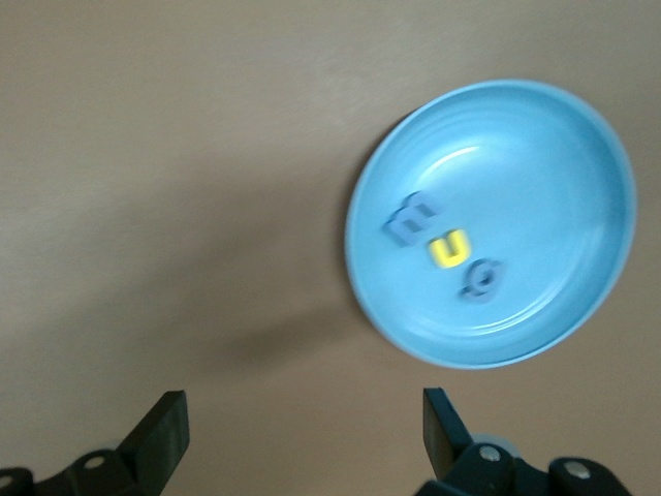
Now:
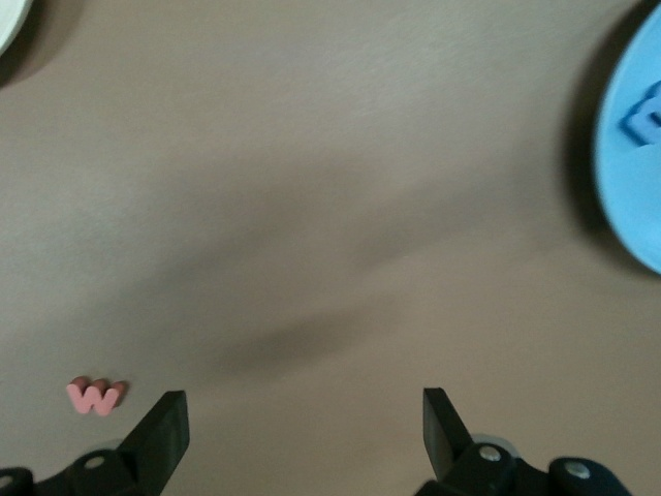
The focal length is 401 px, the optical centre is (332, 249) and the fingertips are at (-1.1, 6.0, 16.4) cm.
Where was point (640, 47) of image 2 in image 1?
[383, 159]
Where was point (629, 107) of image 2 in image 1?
[390, 214]
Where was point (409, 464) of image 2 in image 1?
out of view
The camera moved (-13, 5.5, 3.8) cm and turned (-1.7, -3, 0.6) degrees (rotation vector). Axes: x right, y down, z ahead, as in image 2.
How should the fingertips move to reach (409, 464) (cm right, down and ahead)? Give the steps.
Same point in image 1: out of view, so can't triangulate
Estimated depth ~ 31.6 cm
Right of the camera ~ 6.1 cm
Down from the camera ~ 17.1 cm
Offset = (right, down, depth) - fingertips = (6.1, 17.1, 31.6) - (-1.1, 6.0, 16.4) = (7.2, 11.1, 15.2) cm
Is that point where the fingertips would close? no
